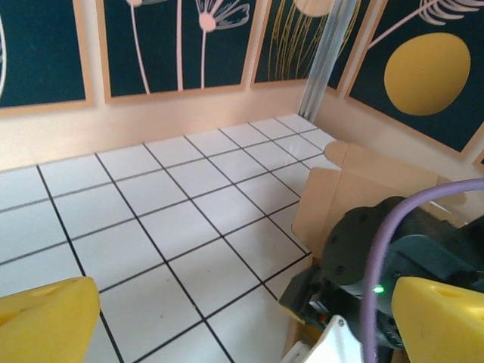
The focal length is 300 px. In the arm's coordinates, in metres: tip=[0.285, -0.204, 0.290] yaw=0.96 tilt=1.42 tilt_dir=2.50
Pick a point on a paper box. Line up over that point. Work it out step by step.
Paper box: pixel (340, 197)
Where the gripper would land: below the picture
Error right in the picture ≈ 0.188 m
Error up in the picture ≈ 0.312 m
Picture right, in the arm's axes = (cos(yaw), sin(yaw)) = (cos(0.96), sin(0.96)) = (0.574, 0.819)
Picture up, in the arm's axes = (-sin(yaw), cos(yaw)) = (-0.819, 0.574)
Move = error right × picture right + error up × picture up = 0.188 × (0.574, 0.819) + 0.312 × (-0.819, 0.574) = (-0.148, 0.333) m
Target = tip + move = (0.285, -0.204) + (-0.148, 0.333) = (0.137, 0.129) m
Length of the move = √((-0.148)² + 0.333²) = 0.364 m
Lined up to begin with (within 0.02 m)? 0.364 ≥ 0.02, so no
